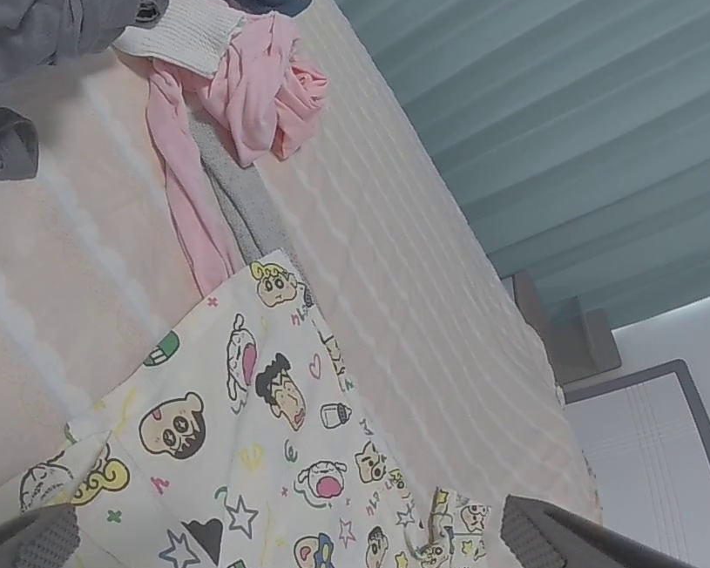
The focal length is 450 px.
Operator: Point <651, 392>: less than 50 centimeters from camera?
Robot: no
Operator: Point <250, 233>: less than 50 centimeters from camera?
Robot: yes
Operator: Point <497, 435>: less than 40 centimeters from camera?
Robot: no
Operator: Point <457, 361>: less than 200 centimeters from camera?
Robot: yes
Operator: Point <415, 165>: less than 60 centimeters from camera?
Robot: no
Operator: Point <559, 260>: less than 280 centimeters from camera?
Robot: yes
